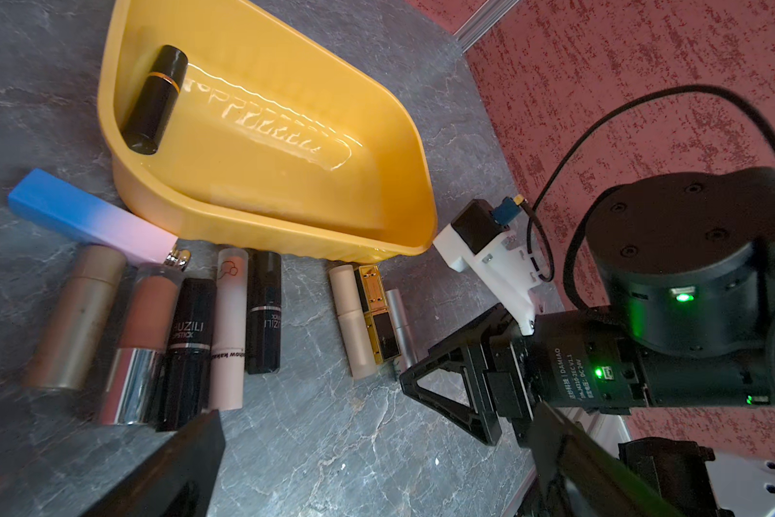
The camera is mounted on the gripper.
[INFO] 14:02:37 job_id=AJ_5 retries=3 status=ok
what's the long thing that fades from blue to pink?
It's a slim cosmetic-style case with a blue-to-pink gradient.
The gripper needs to line up with the storage box located at (268, 228); what side-to-side move does that take? (Unit: cm) Roughly is fine. Digits only. Positive means right.
-6
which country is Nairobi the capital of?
Nairobi is the capital of Kenya.
From the camera, how far is the storage box located at (268, 228)? (Unit: cm) Roughly is fine. Digits only.
19
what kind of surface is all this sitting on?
It's a grey surface with a marble-like veined pattern.
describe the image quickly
A black robot arm with a gripper is next to a yellow bin and a bunch of lipstick-style cosmetic tubes, one of them inside the bin.
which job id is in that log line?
The job id is AJ_5.
